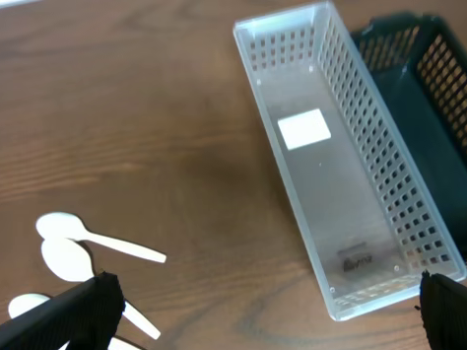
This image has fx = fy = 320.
(1) If the gripper moved sideways into the white handle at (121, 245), which side of the gripper, right or left, would trail behind the contact, as the camera sees it?
Solution: Right.
(2) If this photo were flipped top-to-bottom, on which side would the white handle appear, left or right?
Solution: Left.
